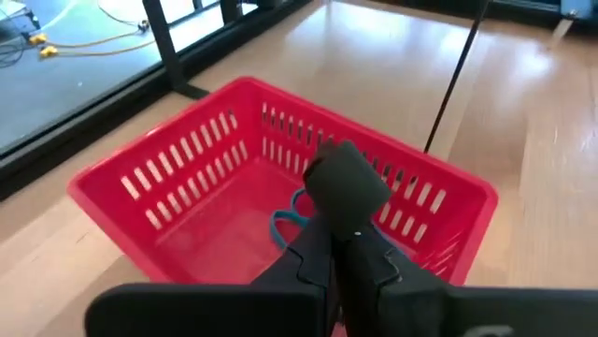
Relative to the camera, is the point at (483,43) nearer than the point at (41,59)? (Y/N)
Y
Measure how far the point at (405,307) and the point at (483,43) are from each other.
15.2 inches
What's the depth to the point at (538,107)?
10.2 inches
